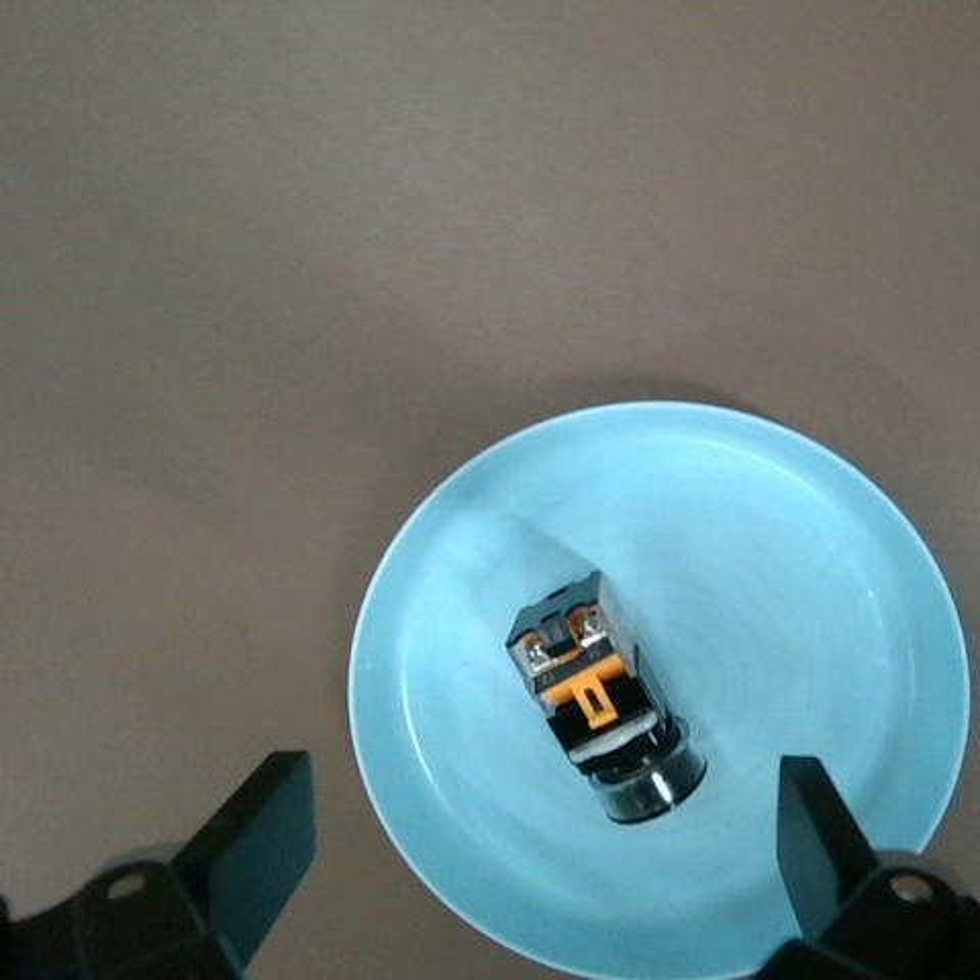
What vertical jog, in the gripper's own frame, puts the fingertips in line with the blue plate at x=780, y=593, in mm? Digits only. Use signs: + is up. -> +26
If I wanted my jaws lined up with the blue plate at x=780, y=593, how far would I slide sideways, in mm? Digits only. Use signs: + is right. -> +68
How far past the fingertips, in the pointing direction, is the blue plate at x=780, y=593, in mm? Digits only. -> 83
